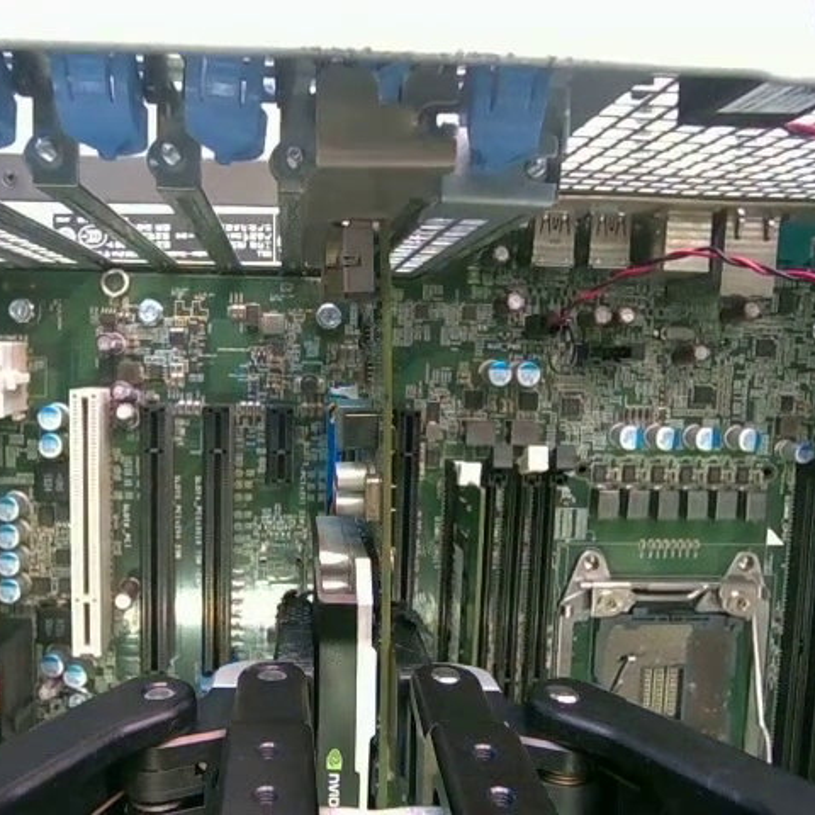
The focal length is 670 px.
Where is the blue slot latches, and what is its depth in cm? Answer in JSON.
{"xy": [94, 94], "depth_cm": 9.5}
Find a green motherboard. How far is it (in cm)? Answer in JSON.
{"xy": [213, 340], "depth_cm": 22.0}
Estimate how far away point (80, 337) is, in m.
0.218
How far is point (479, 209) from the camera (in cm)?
11.9
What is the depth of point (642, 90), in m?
0.115
